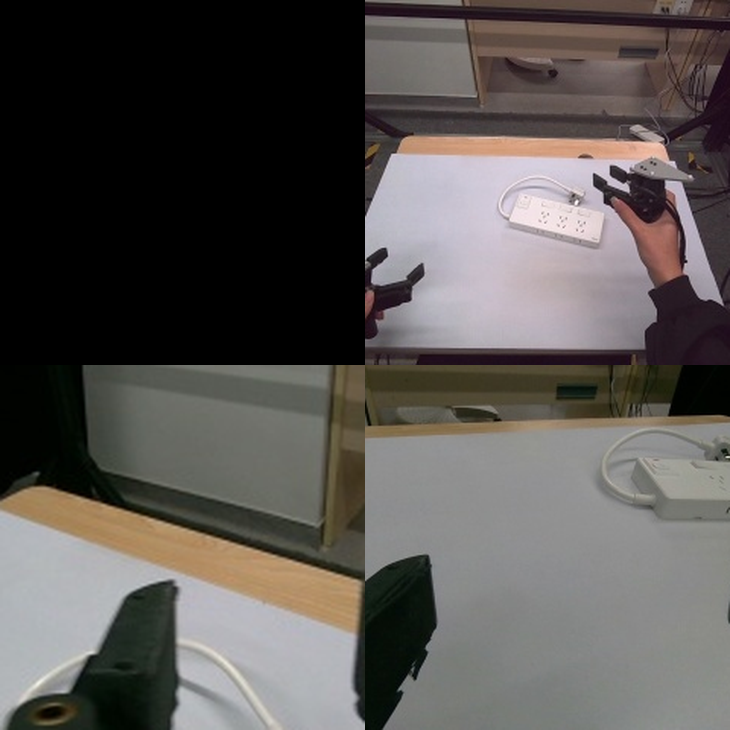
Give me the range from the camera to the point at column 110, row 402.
1.88 metres.
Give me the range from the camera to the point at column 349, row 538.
1.69 metres.
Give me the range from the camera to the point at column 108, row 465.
2.02 metres.
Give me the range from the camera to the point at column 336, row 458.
1.49 metres.
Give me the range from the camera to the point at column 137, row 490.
1.98 metres.
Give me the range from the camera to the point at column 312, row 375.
1.42 metres.
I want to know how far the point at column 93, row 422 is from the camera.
1.97 metres.
